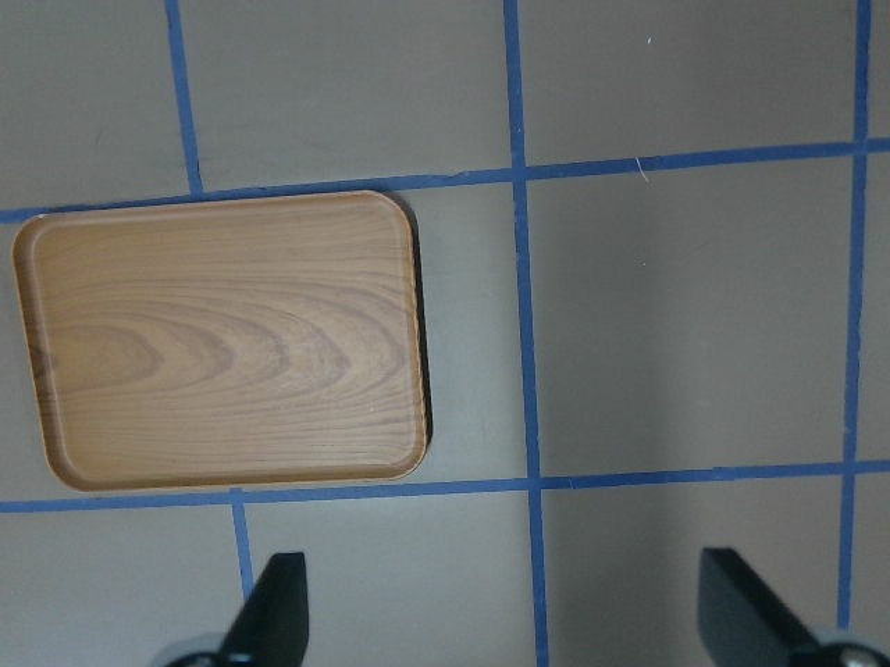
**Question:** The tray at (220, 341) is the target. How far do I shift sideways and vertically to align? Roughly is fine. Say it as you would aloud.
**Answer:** seven inches to the left, one inch up

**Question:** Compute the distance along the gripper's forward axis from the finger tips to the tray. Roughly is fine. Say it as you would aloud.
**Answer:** thirteen inches

